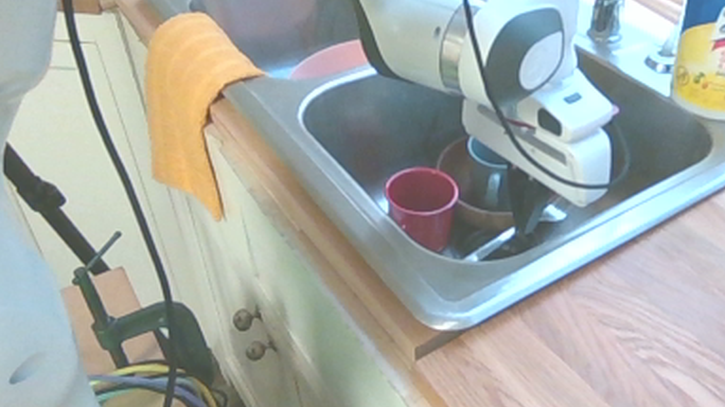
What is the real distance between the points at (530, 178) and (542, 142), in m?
0.063
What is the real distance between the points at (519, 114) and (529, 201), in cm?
13.6
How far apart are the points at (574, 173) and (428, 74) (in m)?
0.183
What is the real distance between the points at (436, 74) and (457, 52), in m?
0.035
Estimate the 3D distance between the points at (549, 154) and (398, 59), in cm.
19.5
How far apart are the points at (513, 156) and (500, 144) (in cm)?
2.3
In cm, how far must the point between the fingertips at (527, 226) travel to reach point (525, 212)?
3.2
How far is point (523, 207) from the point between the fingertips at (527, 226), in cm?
3.7
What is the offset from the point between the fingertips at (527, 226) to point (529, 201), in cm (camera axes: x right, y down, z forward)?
-0.2, -3.2, -4.1
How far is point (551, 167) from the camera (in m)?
0.772
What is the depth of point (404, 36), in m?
0.662
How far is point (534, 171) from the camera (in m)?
0.798
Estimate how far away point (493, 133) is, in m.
0.836
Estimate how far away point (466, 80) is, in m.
0.638
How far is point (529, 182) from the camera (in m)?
0.828
